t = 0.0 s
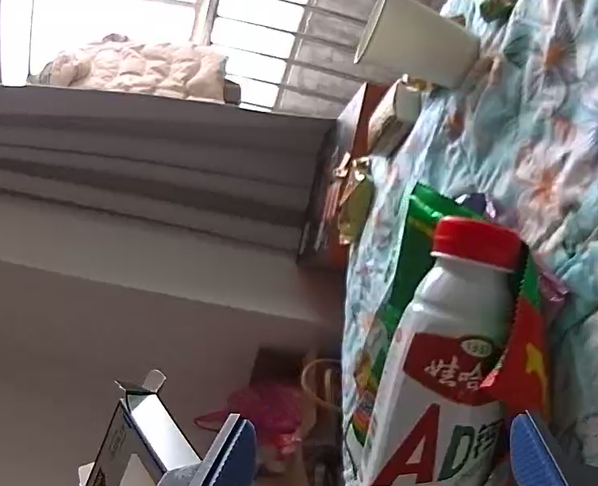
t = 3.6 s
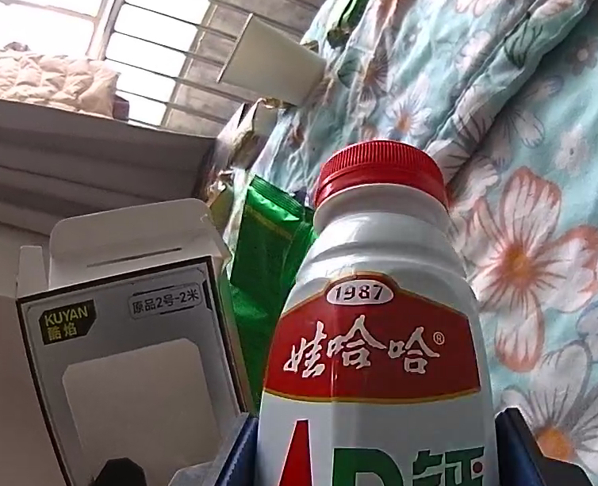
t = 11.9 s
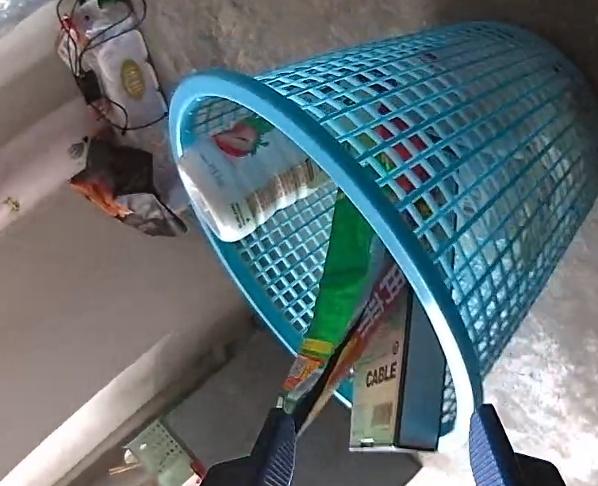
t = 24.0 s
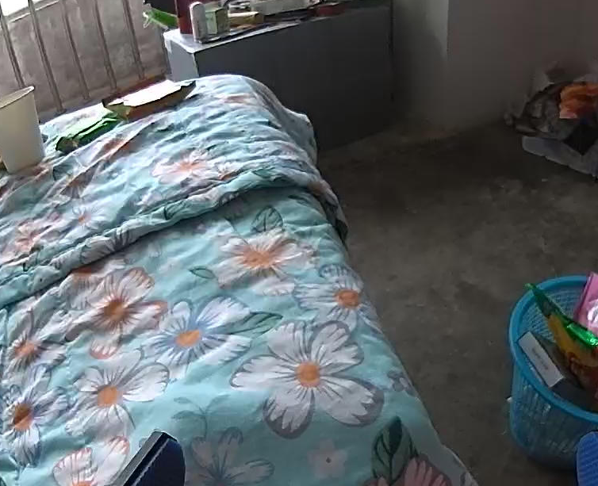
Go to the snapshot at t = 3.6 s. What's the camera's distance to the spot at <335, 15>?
0.4 metres
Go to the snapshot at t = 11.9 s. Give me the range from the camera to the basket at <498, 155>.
0.2 metres
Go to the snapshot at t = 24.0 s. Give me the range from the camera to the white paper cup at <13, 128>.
0.5 metres
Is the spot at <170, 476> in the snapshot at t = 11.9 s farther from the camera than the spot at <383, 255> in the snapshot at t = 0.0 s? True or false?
true
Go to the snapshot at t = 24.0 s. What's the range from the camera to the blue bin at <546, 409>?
0.5 metres
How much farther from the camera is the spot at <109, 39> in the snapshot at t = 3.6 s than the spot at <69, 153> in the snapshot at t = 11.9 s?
1.1 metres
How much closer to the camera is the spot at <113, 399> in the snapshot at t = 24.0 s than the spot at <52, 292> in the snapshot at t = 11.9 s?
1.0 metres
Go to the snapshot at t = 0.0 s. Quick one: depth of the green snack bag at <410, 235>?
0.3 metres
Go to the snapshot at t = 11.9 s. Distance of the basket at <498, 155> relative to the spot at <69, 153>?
1.1 metres
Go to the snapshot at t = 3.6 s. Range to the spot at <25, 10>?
2.0 metres
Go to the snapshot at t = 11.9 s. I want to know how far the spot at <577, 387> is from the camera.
0.4 metres
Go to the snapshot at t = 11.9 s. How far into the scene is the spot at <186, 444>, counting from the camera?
1.1 metres
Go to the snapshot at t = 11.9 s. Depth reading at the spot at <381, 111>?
0.2 metres
